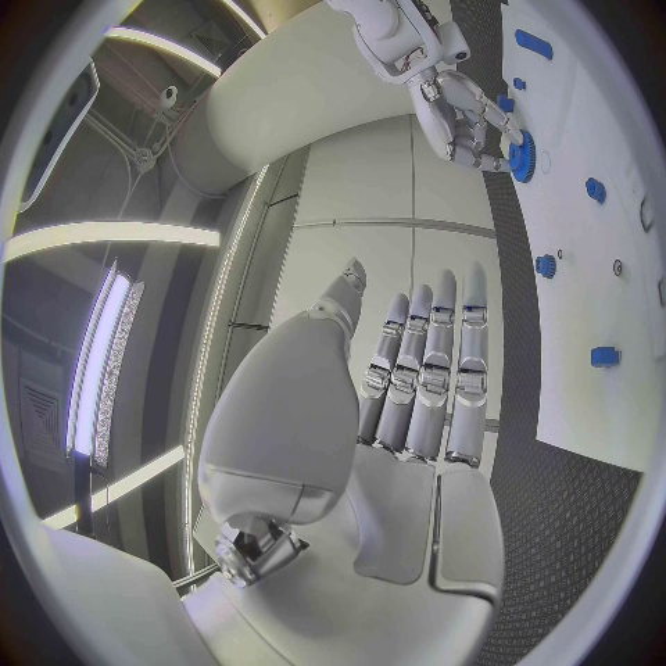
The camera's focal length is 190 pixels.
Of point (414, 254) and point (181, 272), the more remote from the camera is point (181, 272).
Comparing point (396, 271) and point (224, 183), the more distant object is point (224, 183).
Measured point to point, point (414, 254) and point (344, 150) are 82cm apart.
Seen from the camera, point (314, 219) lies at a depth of 107cm.
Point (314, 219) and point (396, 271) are 58cm apart.
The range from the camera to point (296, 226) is 112cm.
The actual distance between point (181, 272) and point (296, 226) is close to 102cm.
